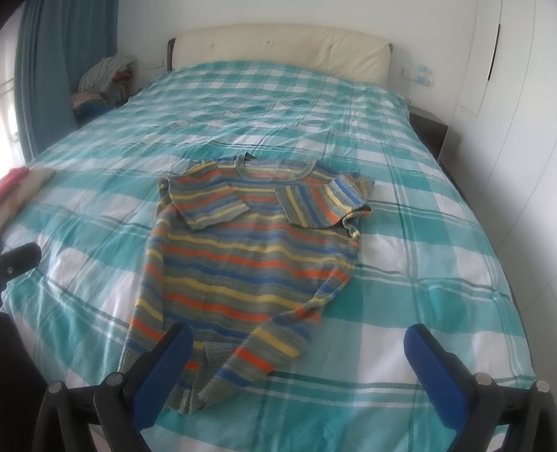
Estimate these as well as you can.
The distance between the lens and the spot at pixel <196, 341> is two hundred forty-four millimetres.
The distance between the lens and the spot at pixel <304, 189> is four hundred seventy-six millimetres.
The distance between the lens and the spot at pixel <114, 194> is four hundred seventy-eight millimetres.
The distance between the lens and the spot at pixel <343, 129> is eight hundred one millimetres.
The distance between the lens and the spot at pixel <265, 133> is seven hundred four millimetres.
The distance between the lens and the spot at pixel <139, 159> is six hundred millimetres.
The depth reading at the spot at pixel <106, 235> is three hundred eighty-two millimetres.
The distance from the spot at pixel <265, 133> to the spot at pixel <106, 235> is five hundred fourteen millimetres.
